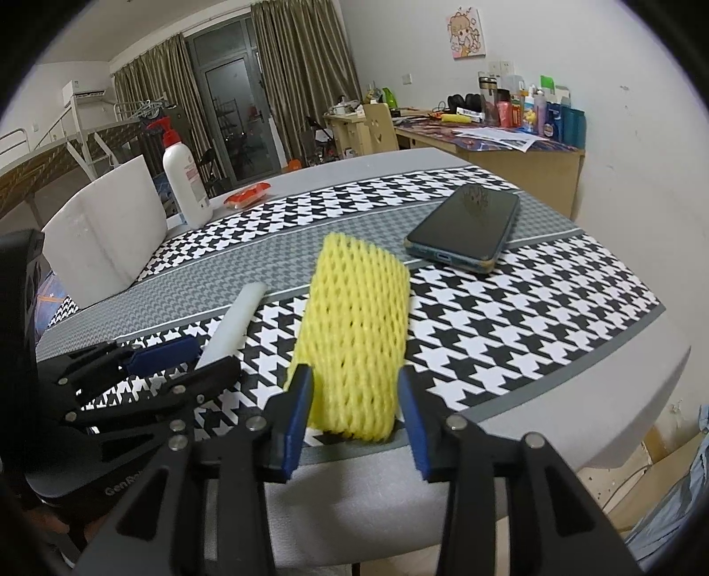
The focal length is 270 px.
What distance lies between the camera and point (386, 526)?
0.084m

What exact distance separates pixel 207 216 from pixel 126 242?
5.58 inches

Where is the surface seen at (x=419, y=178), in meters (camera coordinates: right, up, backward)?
(0.094, 0.179, -0.360)

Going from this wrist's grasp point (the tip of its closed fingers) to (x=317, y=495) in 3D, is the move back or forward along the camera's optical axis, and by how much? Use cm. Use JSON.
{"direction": "back", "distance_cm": 3.0}

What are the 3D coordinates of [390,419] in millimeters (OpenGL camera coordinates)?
(16, -54, -115)

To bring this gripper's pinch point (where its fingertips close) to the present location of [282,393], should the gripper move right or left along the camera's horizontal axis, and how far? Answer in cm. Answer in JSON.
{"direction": "left", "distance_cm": 2.8}

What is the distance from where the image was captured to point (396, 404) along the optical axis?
12.2cm

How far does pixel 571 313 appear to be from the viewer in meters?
0.145

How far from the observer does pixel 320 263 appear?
159 millimetres

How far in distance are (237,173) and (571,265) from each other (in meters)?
4.202

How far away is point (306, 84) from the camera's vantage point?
2677 millimetres

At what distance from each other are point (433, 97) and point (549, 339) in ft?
6.363

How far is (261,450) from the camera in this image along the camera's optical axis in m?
0.069

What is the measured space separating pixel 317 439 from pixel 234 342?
90 mm

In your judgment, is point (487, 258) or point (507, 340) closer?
point (507, 340)

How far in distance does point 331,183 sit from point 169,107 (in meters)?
3.656

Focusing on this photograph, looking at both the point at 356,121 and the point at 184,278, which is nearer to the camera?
the point at 184,278

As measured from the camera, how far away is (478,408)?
117 millimetres

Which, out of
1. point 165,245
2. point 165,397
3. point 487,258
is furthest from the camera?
point 165,245

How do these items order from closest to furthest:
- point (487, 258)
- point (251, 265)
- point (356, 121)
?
1. point (487, 258)
2. point (251, 265)
3. point (356, 121)

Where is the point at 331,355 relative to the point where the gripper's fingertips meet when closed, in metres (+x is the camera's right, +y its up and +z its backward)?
(-0.012, 0.011, 0.001)

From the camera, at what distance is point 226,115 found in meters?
2.822

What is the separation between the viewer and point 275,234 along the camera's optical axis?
0.291m

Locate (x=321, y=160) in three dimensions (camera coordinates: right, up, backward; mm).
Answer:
(-306, 1319, -2276)

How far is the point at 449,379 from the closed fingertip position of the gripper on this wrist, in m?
0.049

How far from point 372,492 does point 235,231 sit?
332 millimetres

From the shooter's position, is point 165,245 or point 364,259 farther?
point 165,245
